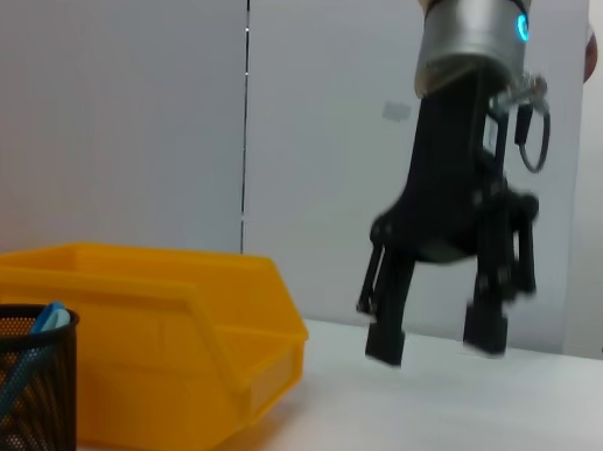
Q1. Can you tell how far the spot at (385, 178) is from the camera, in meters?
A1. about 0.855 meters

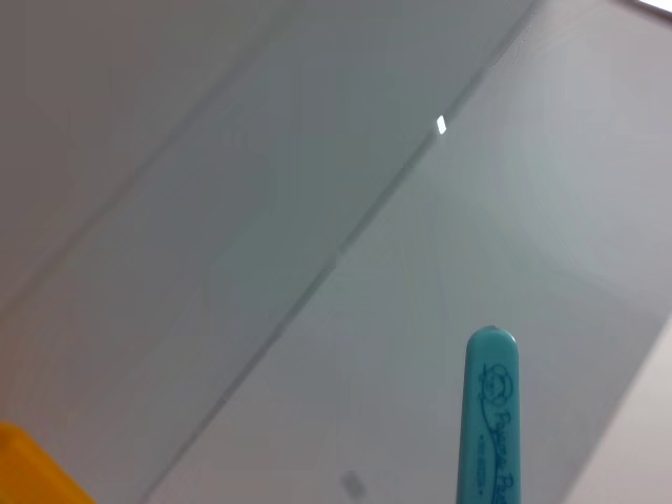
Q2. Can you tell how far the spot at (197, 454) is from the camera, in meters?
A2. about 0.817 meters

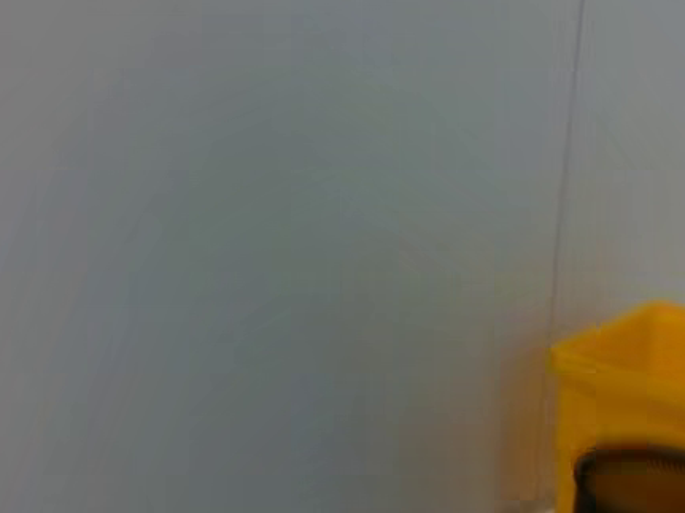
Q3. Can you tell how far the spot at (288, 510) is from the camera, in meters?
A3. about 0.465 meters

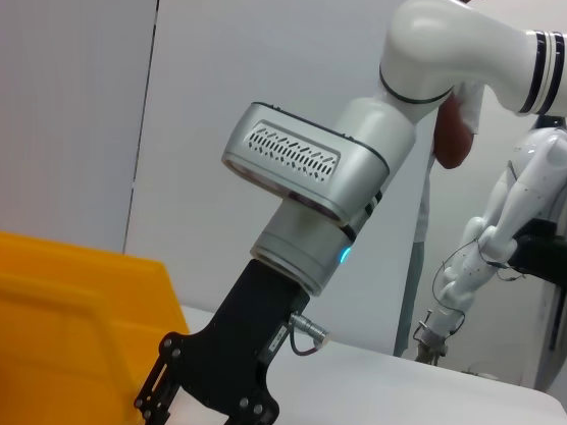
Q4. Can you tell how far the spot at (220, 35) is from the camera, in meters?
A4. about 0.853 meters

